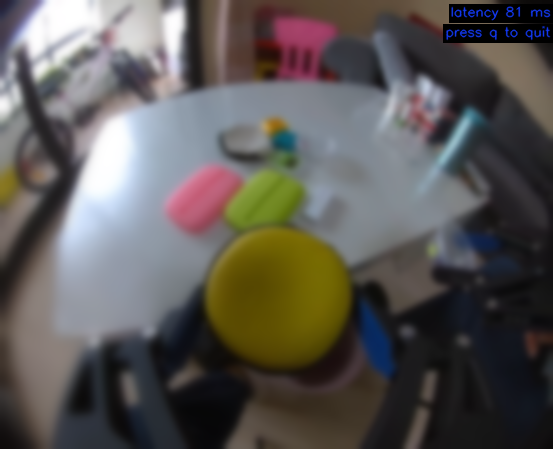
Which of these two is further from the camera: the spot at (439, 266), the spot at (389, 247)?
The spot at (389, 247).
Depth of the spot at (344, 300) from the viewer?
9.4 centimeters.
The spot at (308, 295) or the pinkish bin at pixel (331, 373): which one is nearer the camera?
The spot at (308, 295).
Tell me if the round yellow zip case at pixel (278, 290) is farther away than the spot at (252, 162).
No.
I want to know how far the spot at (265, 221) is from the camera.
22.4 centimeters.
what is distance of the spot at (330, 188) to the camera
27.9 centimeters.
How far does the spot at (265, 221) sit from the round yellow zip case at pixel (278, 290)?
13.7 centimeters.
